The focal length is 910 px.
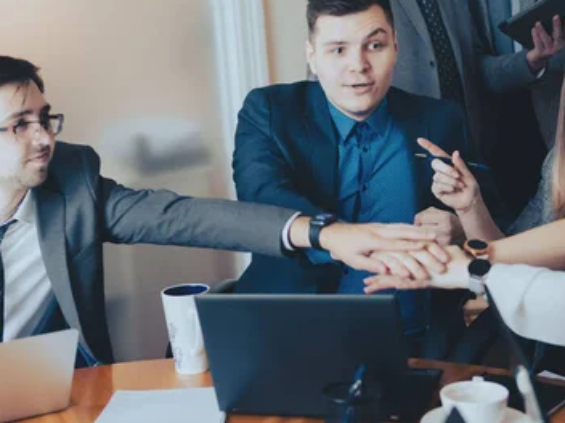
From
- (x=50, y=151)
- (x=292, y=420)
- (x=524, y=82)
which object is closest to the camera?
(x=292, y=420)

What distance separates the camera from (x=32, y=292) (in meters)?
2.08

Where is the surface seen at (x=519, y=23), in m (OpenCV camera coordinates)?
(0.72, -0.57, 2.79)

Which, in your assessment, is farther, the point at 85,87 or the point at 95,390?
the point at 85,87

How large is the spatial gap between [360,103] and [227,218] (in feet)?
1.69

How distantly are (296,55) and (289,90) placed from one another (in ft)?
2.66

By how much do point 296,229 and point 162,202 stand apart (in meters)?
0.35

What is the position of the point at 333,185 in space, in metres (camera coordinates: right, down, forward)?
(0.13, -0.07, 2.39)

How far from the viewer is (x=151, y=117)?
2.98 m

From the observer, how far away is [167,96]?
3016 millimetres

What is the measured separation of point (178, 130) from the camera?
3059 mm

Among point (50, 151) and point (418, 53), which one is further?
point (418, 53)

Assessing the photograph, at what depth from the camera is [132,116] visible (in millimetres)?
2920

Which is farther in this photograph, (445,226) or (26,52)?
(26,52)

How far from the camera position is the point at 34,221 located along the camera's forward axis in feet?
6.77

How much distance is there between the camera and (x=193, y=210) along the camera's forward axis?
2141mm

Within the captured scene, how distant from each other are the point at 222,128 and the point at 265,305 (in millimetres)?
1901

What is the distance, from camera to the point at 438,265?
1792mm

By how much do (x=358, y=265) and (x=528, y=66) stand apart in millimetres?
1307

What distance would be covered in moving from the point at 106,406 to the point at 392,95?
125 centimetres

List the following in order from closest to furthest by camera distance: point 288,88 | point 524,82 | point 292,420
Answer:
point 292,420, point 288,88, point 524,82

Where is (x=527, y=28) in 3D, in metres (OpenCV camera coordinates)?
(0.75, -0.56, 2.82)

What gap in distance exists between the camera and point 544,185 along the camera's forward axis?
2.20 m
